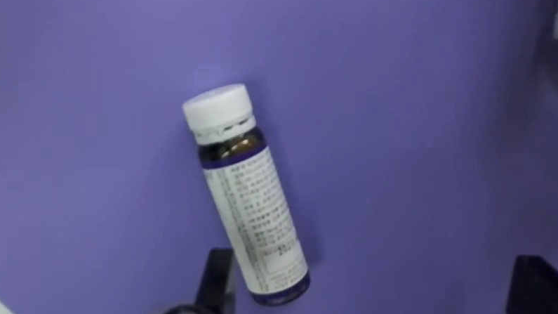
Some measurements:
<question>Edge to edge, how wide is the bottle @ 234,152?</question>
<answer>2.4 centimetres</answer>
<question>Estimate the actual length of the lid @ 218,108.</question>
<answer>2.2 centimetres</answer>
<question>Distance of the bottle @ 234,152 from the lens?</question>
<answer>16.9 centimetres</answer>
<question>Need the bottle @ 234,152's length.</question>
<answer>8.1 centimetres</answer>
